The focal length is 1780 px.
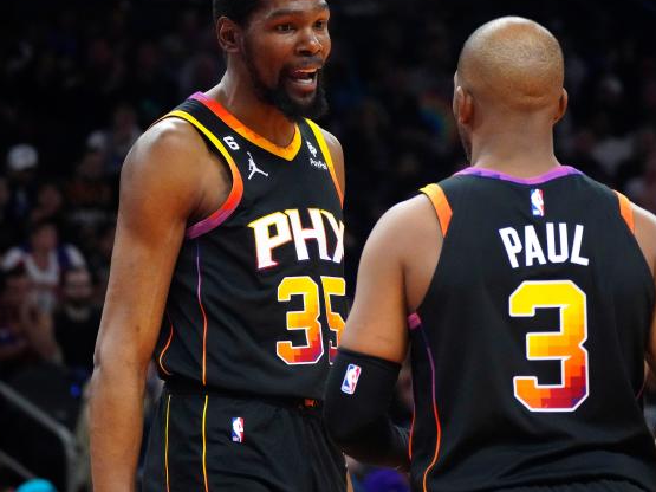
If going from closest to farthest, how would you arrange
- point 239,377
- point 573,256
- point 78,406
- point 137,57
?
1. point 573,256
2. point 239,377
3. point 78,406
4. point 137,57

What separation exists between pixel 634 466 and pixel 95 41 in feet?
39.6

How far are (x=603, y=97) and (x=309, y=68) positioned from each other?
13441 millimetres

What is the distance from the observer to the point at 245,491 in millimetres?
4441

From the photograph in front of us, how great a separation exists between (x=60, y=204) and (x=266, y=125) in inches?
345

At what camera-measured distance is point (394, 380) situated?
3.78m

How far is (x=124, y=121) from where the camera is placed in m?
14.3

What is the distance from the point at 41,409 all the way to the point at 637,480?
8474mm

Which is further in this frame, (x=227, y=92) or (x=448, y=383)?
(x=227, y=92)

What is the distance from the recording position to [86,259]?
43.2 ft

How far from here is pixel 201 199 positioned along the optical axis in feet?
15.0

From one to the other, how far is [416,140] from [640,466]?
1178 centimetres

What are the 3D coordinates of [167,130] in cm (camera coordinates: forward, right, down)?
(456, -41, -29)

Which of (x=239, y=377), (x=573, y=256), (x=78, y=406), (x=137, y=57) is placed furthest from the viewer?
(x=137, y=57)

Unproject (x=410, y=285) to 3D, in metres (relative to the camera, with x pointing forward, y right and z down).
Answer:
(3.77, 0.17, 0.08)

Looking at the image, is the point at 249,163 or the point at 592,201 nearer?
the point at 592,201

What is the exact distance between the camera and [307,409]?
181 inches

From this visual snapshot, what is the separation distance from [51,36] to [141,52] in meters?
0.89

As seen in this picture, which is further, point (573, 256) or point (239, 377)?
point (239, 377)

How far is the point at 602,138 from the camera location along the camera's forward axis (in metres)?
17.2

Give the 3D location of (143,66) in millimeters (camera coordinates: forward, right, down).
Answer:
(15541, -1600, -1556)

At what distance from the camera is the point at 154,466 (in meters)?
4.58

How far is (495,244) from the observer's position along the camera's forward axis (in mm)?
3732
